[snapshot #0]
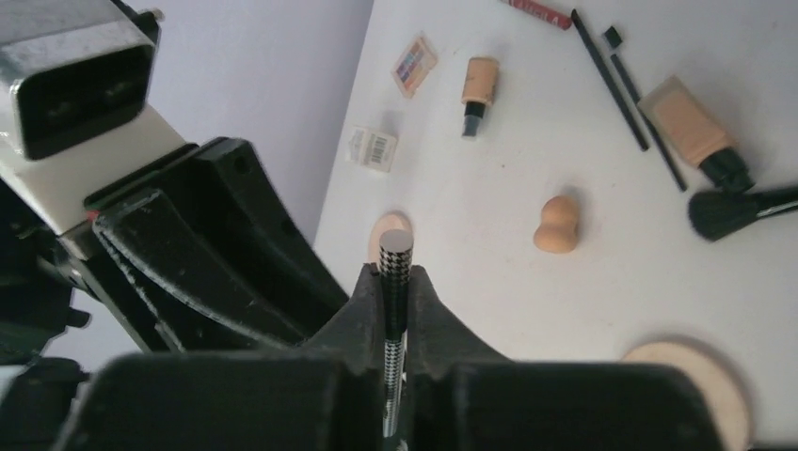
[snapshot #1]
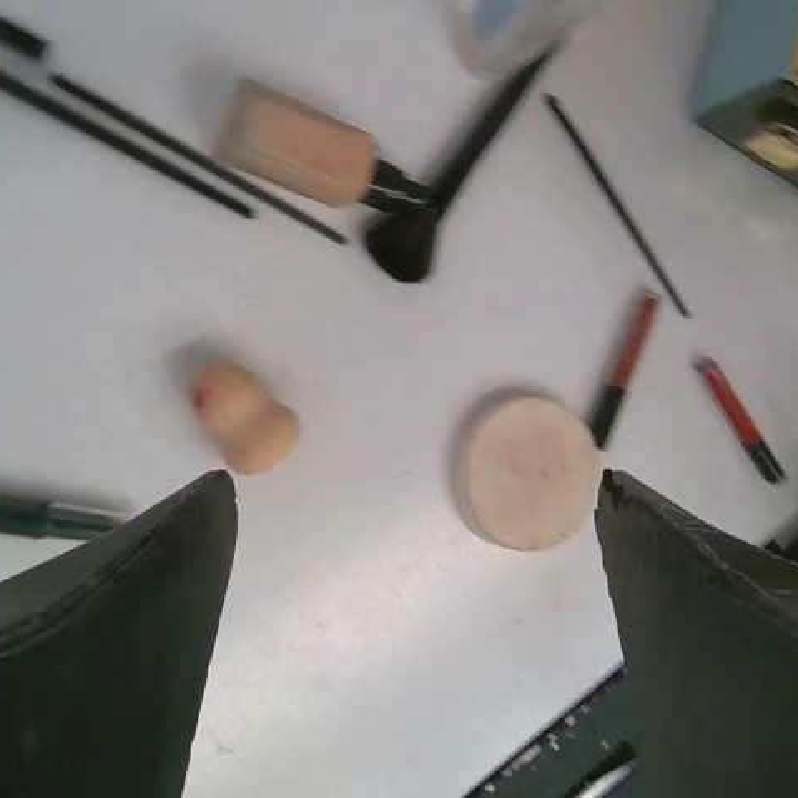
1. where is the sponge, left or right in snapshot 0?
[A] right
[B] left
[A] right
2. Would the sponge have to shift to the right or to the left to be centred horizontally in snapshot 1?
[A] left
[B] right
[B] right
